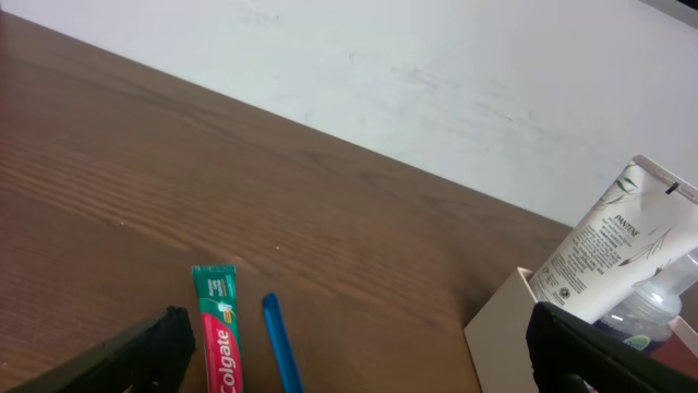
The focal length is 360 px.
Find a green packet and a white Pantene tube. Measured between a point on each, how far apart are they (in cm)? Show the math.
Green packet: at (214, 277), depth ≈ 28.3 cm
White Pantene tube: at (636, 233), depth ≈ 24.2 cm
Gap in the image plane ≈ 30.9 cm
Depth gap = 28.3 - 24.2 = 4.1 cm
Straight-line distance = √(gap in the image plane² + depth gap²) = √(30.9² + 4.1²) = 31.2 cm
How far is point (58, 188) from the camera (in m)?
0.31
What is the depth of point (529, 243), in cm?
56.6
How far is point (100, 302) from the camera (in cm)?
24.5
